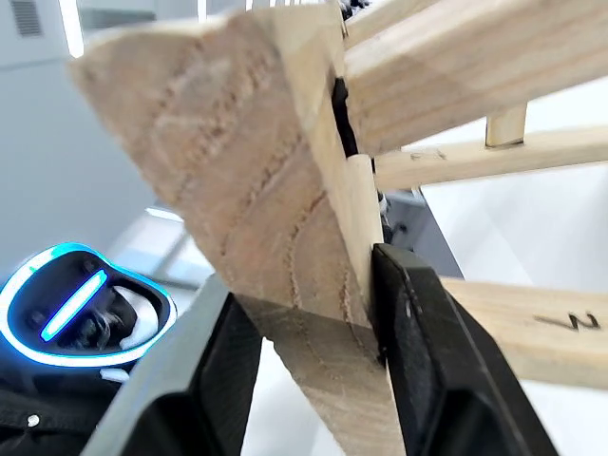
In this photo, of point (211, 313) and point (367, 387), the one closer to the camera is point (211, 313).
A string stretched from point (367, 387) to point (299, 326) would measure 4 cm.
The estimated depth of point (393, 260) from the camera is 8 cm.
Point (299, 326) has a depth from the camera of 7 cm.
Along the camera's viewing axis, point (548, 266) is 31 cm out.
